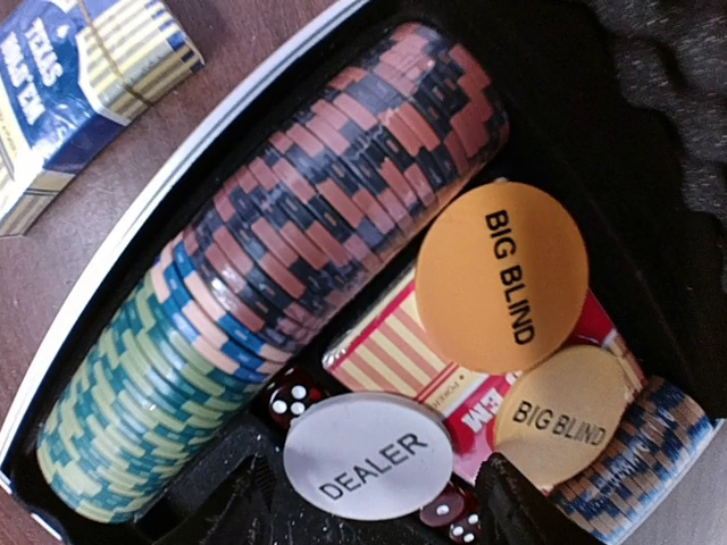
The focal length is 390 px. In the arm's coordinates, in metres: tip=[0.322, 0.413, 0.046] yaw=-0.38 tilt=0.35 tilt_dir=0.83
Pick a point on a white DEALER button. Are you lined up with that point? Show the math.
White DEALER button: pixel (367, 457)
Where the gripper would land: (374, 471)
Gap right in the picture ≈ -0.002 m
Gap up in the picture ≈ 0.005 m
Picture right, in the arm's axes = (cos(yaw), sin(yaw)) = (cos(-0.38), sin(-0.38)) = (0.929, -0.371)
Picture up, in the arm's axes = (-sin(yaw), cos(yaw)) = (0.371, 0.929)
Move = gap right × picture right + gap up × picture up = -0.002 × (0.929, -0.371) + 0.005 × (0.371, 0.929) = (0.000, 0.005) m
New position = tip + move = (0.322, 0.413) + (0.000, 0.005) = (0.322, 0.418) m
Distance to move = √(0.000² + 0.005²) = 0.005 m
Lined up (within 0.02 m)? 0.005 < 0.02, so yes
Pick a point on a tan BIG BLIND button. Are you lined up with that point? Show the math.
Tan BIG BLIND button: pixel (503, 260)
Where the gripper would land: (374, 471)
Gap right in the picture ≈ 0.032 m
Gap up in the picture ≈ 0.056 m
Picture right, in the arm's axes = (cos(yaw), sin(yaw)) = (cos(-0.38), sin(-0.38)) = (0.929, -0.371)
Picture up, in the arm's axes = (-sin(yaw), cos(yaw)) = (0.371, 0.929)
Move = gap right × picture right + gap up × picture up = 0.032 × (0.929, -0.371) + 0.056 × (0.371, 0.929) = (0.051, 0.040) m
New position = tip + move = (0.322, 0.413) + (0.051, 0.040) = (0.373, 0.453) m
Distance to move = √(0.051² + 0.040²) = 0.065 m
Lined up (within 0.02 m)? 0.065 ≥ 0.02, so no
